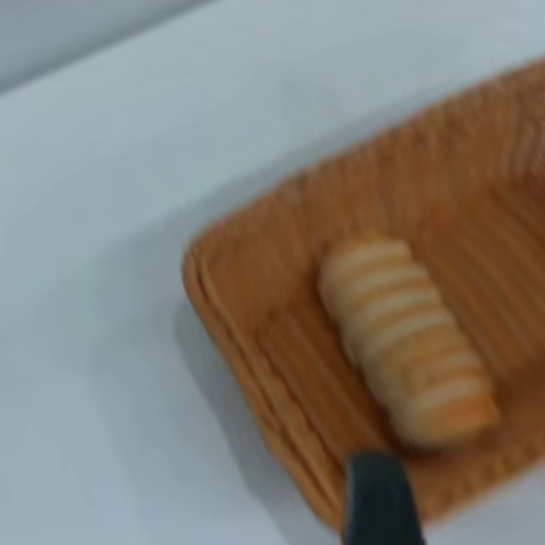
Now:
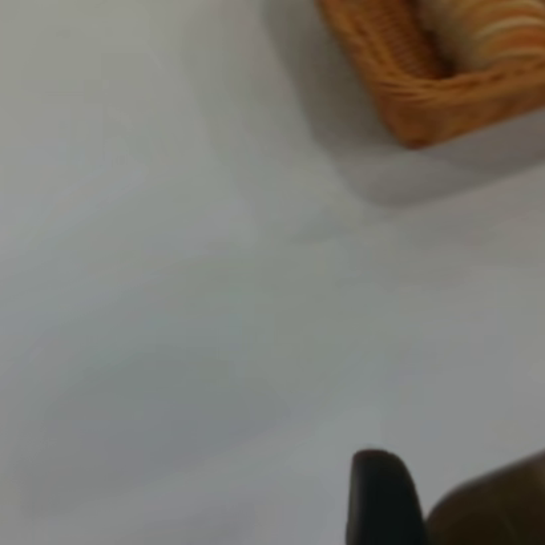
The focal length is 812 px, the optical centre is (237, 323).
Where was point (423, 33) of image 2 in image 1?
[344, 363]
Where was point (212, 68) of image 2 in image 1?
[126, 425]
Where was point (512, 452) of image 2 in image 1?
out of view
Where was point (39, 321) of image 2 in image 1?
out of view
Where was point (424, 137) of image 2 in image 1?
hidden
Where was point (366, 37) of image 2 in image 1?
[302, 472]
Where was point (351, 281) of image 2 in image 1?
out of view
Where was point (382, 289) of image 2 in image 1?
out of view
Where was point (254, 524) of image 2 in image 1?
out of view
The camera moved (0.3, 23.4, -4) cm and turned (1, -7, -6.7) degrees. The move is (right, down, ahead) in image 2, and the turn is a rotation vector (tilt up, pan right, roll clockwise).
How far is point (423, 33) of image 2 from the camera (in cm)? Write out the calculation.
Match in image 1: (344, 363)
Lens distortion: small
Without the rotation = (344, 363) rotated by (-1, 7, 6.7) degrees = (441, 397)
Parallax in y = 397 − 33 = 364 px
Pixels from centre = 397 − 323 = 74 px
Depth = (focal length × move down − pixels from centre × move ahead) / parallax = (812 × 23.4 − 74 × (-4)) / 364 = (19000.8 − (-296)) / 364 = 19296.8 / 364 = 53.0 cm
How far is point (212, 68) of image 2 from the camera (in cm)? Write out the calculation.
Match in image 1: (126, 425)
Lens distortion: small
Without the rotation = (126, 425) rotated by (-1, 7, 6.7) degrees = (214, 431)
Parallax in y = 431 − 68 = 363 px
Pixels from centre = 431 − 323 = 108 px
Depth = (focal length × move down − pixels from centre × move ahead) / parallax = (812 × 23.4 − 108 × (-4)) / 363 = (19000.8 − (-432)) / 363 = 19432.8 / 363 = 53.5 cm
